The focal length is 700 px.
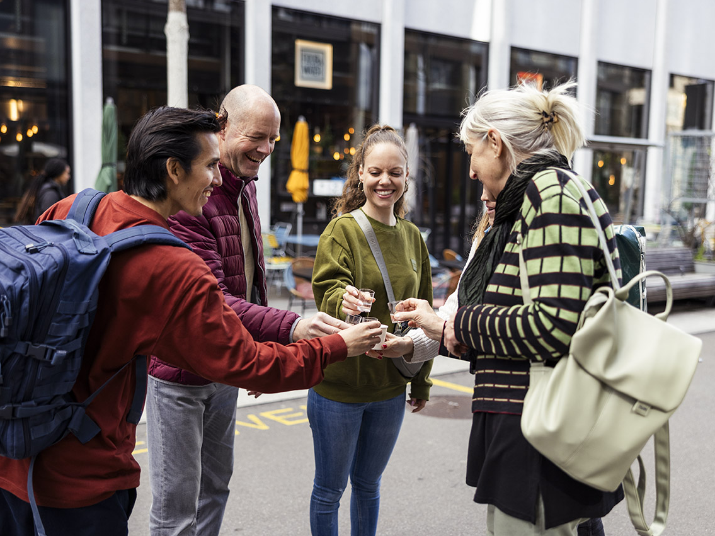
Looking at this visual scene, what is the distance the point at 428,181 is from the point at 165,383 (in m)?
13.1

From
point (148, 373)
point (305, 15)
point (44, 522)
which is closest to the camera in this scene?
point (44, 522)

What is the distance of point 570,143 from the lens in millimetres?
2361

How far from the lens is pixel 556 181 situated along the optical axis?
6.75 feet

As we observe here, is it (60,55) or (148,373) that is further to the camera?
(60,55)

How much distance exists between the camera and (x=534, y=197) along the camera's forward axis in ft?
6.78

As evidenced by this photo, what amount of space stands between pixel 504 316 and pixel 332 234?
1.26m

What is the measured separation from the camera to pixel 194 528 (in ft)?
9.40

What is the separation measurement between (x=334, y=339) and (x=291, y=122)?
11.4 meters

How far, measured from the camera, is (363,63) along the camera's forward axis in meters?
14.1

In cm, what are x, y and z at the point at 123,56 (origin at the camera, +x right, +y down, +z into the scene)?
(-375, -339, 1121)

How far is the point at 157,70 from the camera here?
11.5m

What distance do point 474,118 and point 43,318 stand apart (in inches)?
57.2

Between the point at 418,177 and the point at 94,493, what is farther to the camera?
the point at 418,177

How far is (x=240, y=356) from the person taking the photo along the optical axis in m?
2.08

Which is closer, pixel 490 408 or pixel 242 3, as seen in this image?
pixel 490 408

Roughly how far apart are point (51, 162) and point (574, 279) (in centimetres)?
866

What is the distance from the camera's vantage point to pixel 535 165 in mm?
2181

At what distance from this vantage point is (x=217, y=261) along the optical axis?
2.77m

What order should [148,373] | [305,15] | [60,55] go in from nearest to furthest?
[148,373] → [60,55] → [305,15]

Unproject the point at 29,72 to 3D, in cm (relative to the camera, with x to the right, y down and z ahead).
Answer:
(-489, -291, 1045)

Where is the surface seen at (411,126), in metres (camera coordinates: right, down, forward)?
(1.04, -2.72, 13.50)

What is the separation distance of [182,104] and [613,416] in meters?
8.11
